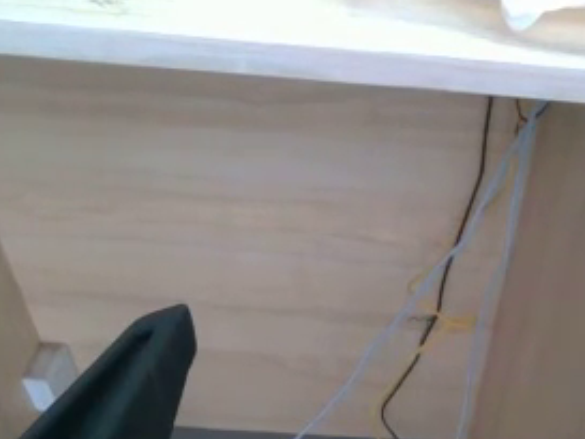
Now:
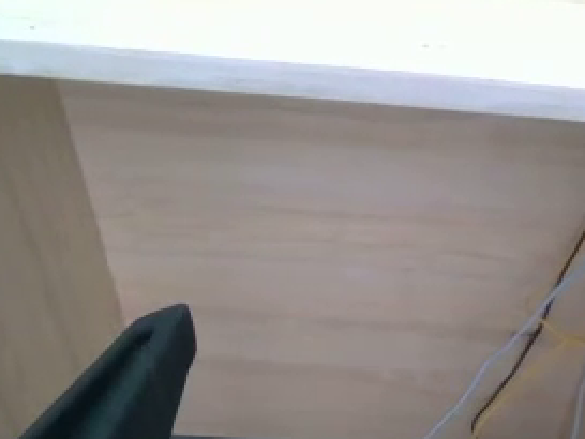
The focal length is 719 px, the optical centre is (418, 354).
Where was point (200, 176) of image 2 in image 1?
[80, 158]
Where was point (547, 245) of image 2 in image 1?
[432, 228]
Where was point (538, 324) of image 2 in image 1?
[433, 309]
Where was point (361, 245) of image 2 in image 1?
[248, 228]
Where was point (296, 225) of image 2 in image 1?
[182, 208]
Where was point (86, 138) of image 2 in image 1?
out of view
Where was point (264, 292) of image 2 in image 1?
[160, 275]
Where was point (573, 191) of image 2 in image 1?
[450, 174]
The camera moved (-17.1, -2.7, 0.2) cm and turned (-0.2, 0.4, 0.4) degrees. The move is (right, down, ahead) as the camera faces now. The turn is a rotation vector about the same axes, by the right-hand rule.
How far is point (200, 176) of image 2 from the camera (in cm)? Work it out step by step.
Match in image 1: (80, 158)
Lens distortion: small
Corrected for the turn = (80, 158) rotated by (0.2, -0.4, -0.4) degrees = (72, 157)
Disparity in x = 72 - 200 = -128 px
Pixels from centre = 72 - 418 = -346 px
Depth = (focal length · move right - pixels from centre · move ahead) / disparity = (719 · (-17.1) - (-346) · 0.2) / (-128) = (-12294.9 - (-69.2)) / (-128) = -12225.7 / (-128) = 95.5 cm
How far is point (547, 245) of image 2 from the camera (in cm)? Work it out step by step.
Match in image 1: (432, 228)
Lens distortion: small
Corrected for the turn = (432, 228) rotated by (0.2, -0.4, -0.4) degrees = (426, 225)
Disparity in x = 426 - 547 = -121 px
Pixels from centre = 426 - 418 = 8 px
Depth = (focal length · move right - pixels from centre · move ahead) / disparity = (719 · (-17.1) - 8 · 0.2) / (-121) = (-12294.9 - 1.6) / (-121) = -12296.5 / (-121) = 101.6 cm
